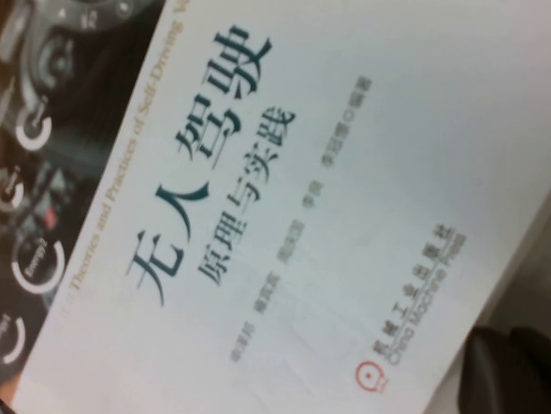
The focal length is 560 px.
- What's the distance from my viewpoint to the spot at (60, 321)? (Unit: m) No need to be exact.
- 0.16 m
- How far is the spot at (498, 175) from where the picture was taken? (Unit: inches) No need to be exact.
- 4 in
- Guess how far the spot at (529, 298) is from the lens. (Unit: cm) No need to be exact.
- 12 cm
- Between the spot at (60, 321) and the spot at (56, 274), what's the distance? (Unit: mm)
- 13 mm
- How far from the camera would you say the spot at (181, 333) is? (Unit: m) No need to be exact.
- 0.14 m
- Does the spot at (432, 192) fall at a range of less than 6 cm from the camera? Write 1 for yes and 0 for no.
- 0
